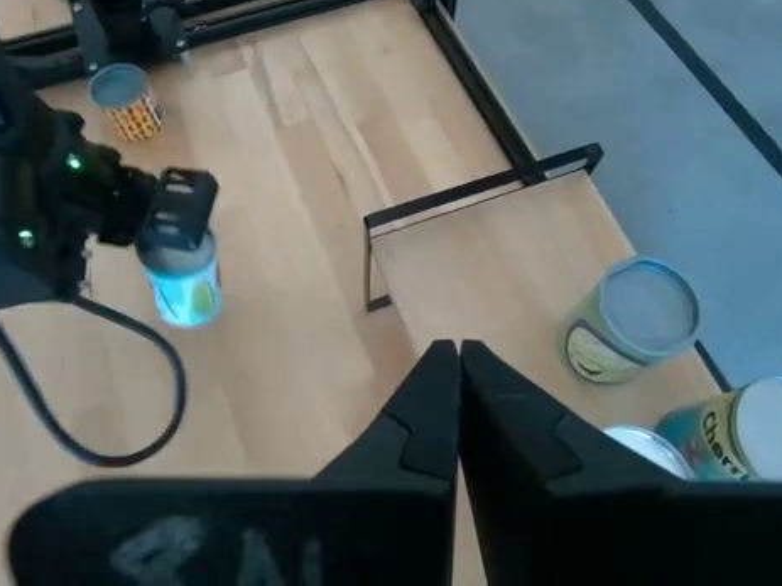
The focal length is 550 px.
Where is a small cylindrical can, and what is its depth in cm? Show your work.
Pixel: (120, 93)
Endpoints: (110, 67), (140, 138)
Size in pixels = √((140 − 110)² + (138 − 67)²) = 77 px
Physical size ≈ 8.4 cm
Distance = focal length × physical size ÷ size in pixels = 550 × 8.4 ÷ 77 = 60.0 cm
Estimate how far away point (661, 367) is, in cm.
39.5
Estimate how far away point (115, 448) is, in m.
0.499
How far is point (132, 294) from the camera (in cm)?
56.2
